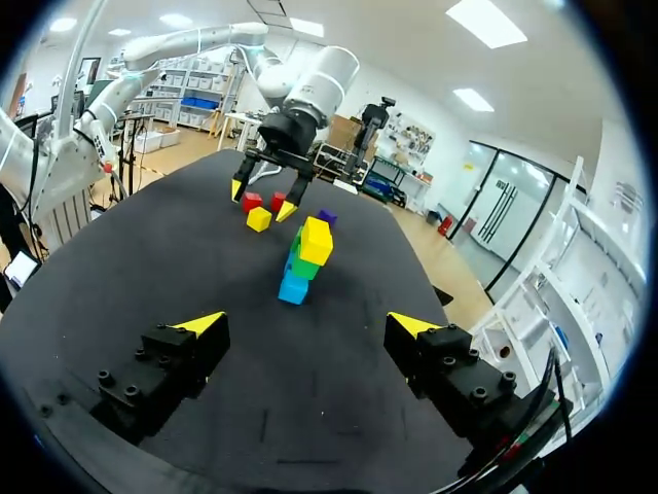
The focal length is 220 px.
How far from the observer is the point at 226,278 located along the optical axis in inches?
10.38

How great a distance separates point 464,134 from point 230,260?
5456 millimetres

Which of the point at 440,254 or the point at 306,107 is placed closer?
the point at 306,107

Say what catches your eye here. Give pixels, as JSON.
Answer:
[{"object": "purple cube", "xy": [326, 218]}]

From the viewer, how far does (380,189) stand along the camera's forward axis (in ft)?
13.675

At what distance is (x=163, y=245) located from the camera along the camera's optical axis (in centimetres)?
25.6

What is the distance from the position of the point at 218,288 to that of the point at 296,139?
236 mm

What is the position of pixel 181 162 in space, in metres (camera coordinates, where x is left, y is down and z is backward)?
(1.663, -0.966, -2.238)

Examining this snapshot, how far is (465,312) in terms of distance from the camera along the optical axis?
190.9 cm

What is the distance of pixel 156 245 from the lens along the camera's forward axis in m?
0.249

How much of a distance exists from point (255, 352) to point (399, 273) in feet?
1.165

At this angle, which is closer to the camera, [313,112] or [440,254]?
[313,112]

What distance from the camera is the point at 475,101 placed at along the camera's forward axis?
235.1 cm

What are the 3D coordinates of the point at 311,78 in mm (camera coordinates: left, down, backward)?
(6, -294, -320)

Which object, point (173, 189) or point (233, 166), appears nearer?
point (173, 189)

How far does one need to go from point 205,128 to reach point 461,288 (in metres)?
5.262

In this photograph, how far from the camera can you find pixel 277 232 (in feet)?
1.307

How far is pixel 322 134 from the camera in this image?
13.155ft
